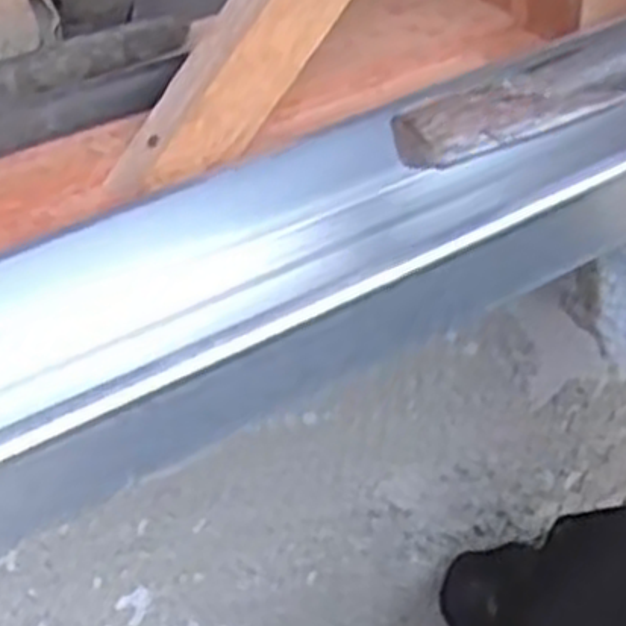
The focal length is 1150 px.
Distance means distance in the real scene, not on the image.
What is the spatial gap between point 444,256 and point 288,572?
24.6 cm

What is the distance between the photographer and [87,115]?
0.381 metres

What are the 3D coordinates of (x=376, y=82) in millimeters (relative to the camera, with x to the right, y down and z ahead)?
(24, -86, 424)

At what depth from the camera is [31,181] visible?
0.372 m

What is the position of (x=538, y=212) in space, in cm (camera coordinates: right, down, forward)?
(6.8, -3.1, 35.0)

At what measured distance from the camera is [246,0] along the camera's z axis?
36.5 cm

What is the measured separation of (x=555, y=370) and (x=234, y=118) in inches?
10.49

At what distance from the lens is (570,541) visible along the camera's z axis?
51.9cm

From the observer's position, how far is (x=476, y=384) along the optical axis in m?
0.545

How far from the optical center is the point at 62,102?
37.5 cm

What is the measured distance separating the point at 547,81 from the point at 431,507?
272 mm

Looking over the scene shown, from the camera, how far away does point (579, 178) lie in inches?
14.28

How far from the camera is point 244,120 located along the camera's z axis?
1.240 feet

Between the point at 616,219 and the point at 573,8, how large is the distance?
0.318ft

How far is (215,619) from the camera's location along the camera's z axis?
522 mm

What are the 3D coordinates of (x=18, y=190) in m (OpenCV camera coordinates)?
(-0.096, -0.040, 0.369)
